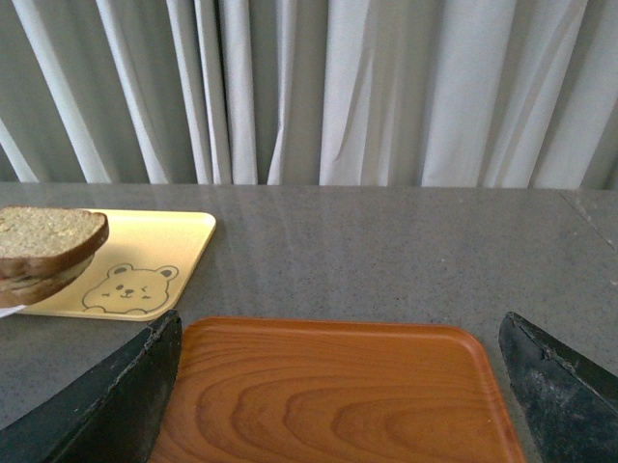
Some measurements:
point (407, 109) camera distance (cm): 62.3
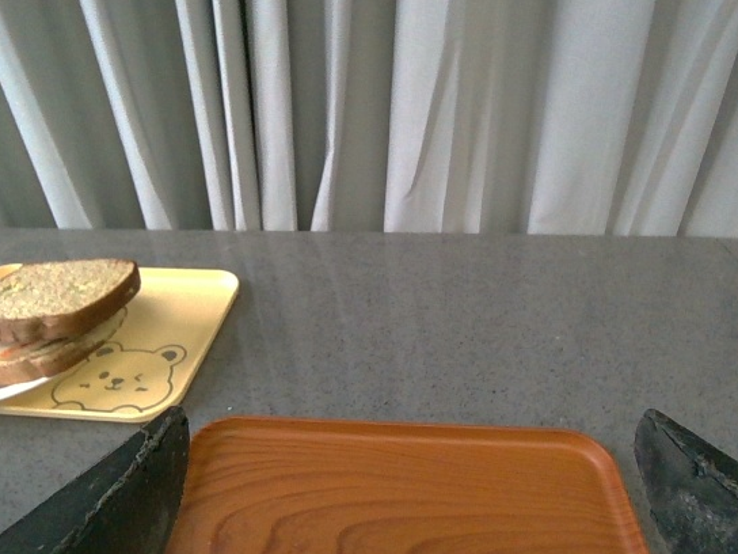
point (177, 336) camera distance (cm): 51.8
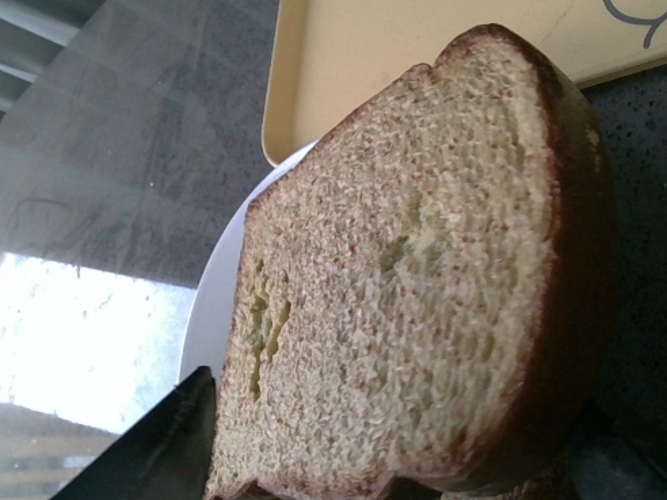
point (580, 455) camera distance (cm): 8.6
